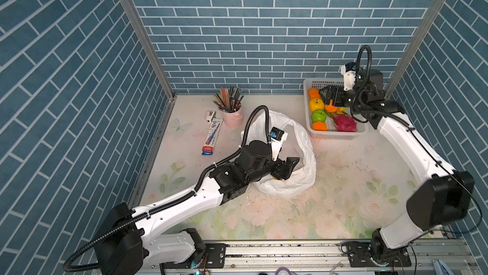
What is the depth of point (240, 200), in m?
0.875
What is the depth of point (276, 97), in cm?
123.8
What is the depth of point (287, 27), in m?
0.972
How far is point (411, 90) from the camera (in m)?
1.067
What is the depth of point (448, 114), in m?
0.842
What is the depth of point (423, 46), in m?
0.991
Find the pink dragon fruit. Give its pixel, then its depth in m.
(343, 123), 1.022 m
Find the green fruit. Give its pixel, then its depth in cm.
(319, 115), 106.1 cm
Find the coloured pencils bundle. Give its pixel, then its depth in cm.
(225, 99), 103.0 cm
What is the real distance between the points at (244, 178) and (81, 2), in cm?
70.8
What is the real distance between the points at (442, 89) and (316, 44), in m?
0.533
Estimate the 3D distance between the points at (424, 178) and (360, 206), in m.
0.458
